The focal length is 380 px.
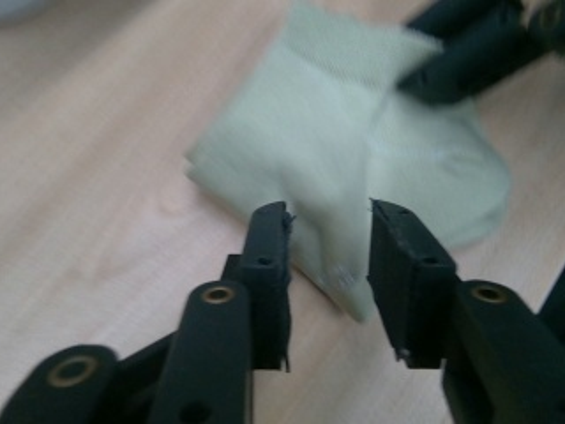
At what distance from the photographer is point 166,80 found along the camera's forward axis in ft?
0.463

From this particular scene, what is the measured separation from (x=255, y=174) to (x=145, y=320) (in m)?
0.060

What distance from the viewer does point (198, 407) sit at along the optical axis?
4.7 centimetres

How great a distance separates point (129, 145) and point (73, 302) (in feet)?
0.180

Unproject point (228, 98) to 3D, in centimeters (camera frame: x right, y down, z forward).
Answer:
(-2.0, -4.2, 14.2)

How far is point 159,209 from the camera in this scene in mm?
131

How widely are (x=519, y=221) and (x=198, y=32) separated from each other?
141 mm

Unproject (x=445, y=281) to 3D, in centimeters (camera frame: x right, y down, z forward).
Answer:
(3.2, 1.3, 7.3)

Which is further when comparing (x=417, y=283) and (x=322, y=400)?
(x=322, y=400)

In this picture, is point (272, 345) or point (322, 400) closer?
point (272, 345)

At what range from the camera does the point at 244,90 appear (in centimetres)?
11.7

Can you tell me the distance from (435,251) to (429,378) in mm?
71

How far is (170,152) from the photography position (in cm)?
13.5

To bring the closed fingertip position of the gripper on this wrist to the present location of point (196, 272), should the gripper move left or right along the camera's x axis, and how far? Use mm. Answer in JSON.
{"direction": "left", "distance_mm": 40}

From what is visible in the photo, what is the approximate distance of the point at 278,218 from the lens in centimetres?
8.9

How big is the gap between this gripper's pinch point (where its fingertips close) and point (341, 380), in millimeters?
49

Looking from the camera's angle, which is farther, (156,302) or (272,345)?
(156,302)

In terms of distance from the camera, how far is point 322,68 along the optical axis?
129mm

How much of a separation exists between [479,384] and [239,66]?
0.416 feet

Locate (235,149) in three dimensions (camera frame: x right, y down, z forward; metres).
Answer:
(-0.013, -0.018, 0.108)

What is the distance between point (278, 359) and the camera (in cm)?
7.5

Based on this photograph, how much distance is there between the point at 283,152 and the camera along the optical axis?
0.396 ft

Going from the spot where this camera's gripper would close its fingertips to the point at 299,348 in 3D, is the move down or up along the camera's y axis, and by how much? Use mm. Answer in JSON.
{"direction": "down", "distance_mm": 37}

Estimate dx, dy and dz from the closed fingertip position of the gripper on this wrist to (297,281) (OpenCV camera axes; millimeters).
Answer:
(-7, 16, 16)

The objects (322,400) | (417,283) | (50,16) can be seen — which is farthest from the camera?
(50,16)

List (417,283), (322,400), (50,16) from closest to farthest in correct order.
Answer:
(417,283), (322,400), (50,16)
